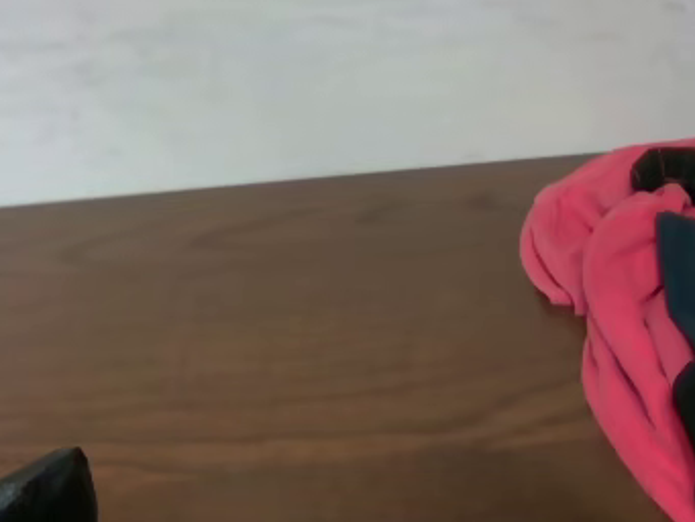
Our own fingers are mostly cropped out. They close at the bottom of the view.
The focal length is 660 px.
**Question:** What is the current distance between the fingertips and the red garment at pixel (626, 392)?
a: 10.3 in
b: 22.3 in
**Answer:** a

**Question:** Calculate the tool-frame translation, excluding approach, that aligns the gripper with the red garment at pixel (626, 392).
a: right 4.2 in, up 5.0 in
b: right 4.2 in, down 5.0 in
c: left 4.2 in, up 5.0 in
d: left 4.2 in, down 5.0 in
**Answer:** b

